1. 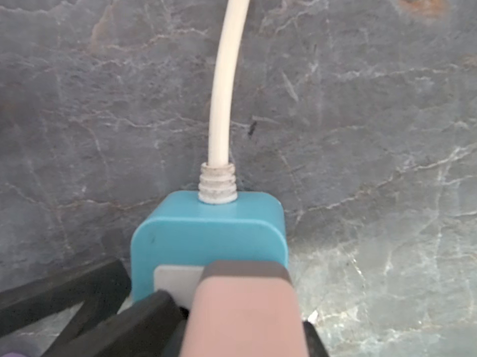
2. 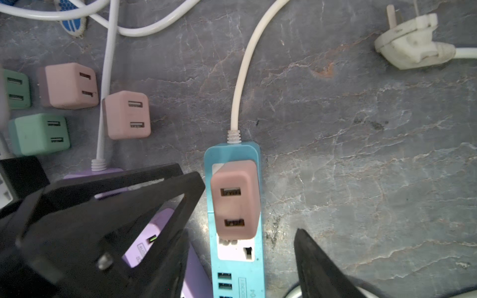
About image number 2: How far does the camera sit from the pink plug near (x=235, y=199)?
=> The camera is 10.0 cm from the pink plug near (x=235, y=199).
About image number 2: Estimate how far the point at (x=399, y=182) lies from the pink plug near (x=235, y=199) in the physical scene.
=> ~15.8 cm
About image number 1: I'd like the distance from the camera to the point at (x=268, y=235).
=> About 10.1 cm.
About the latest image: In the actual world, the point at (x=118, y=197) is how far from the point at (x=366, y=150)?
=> Estimated: 19.4 cm.
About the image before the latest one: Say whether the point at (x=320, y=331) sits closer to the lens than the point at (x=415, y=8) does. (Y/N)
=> N
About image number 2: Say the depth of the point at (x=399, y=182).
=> It's 15.4 cm away.
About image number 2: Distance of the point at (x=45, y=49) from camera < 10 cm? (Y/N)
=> N
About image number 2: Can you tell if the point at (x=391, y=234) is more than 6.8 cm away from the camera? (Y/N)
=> Y
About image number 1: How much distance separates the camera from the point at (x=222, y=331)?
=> It's roughly 7.0 cm from the lens.
